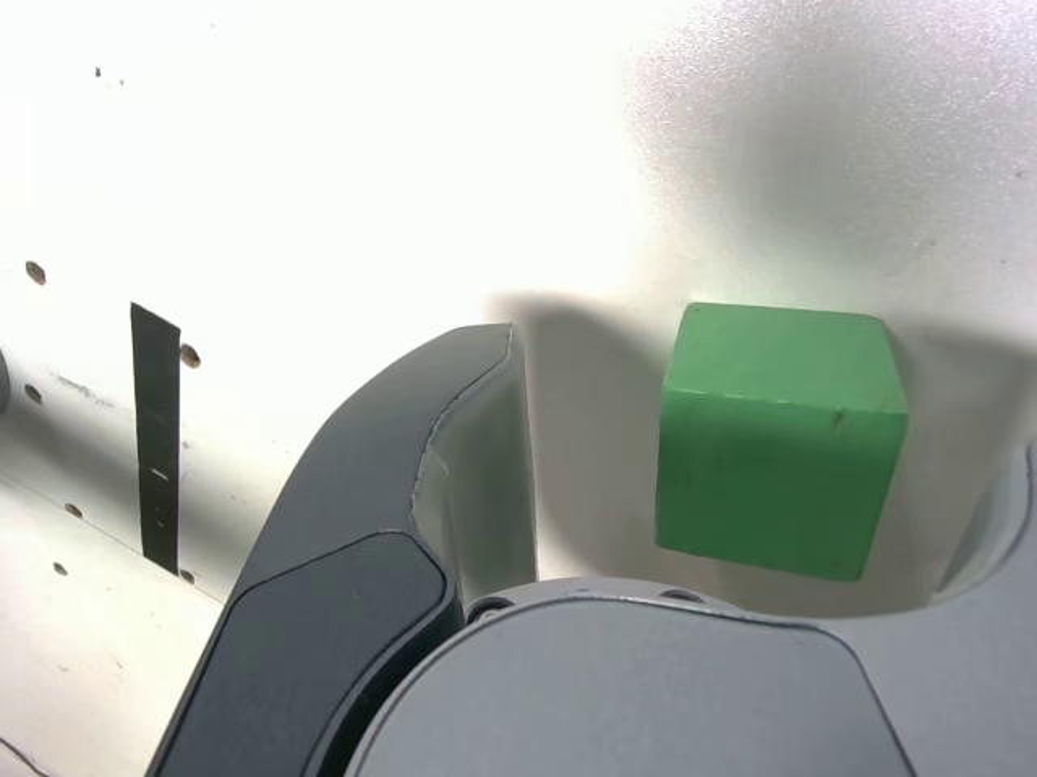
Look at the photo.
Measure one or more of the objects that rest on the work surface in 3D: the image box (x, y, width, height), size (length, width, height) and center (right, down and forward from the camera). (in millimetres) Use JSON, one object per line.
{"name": "green cube", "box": [656, 304, 251, 277], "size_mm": [39, 39, 40], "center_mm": [52, 8, 132]}

